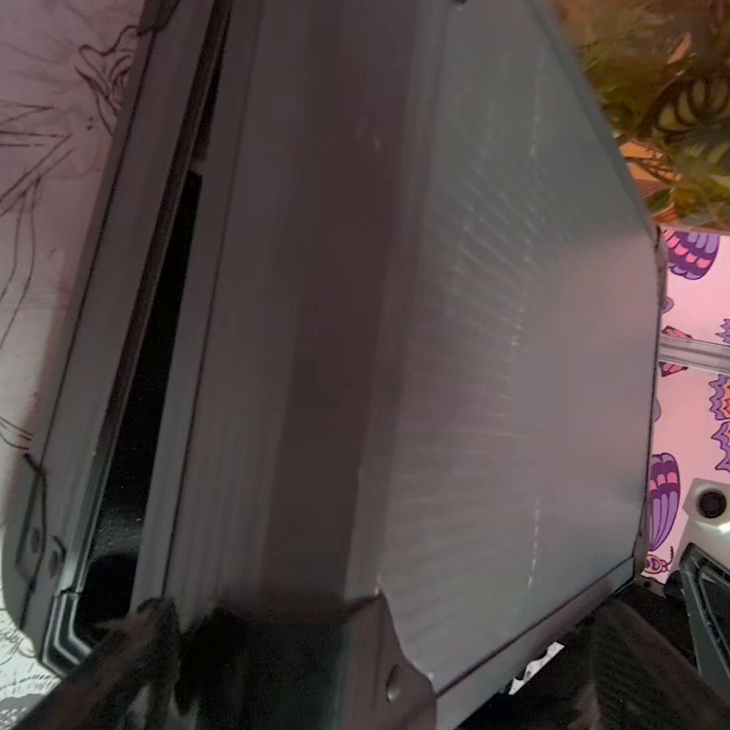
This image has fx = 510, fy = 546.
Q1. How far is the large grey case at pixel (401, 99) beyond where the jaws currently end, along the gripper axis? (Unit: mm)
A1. 46

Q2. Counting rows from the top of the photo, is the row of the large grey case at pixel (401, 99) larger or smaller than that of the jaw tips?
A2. Smaller.

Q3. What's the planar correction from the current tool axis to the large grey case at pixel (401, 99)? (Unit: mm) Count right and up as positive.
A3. [2, 83]

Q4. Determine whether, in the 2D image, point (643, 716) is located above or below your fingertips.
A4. Below.

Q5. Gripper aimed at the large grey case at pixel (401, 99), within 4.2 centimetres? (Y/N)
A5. N.

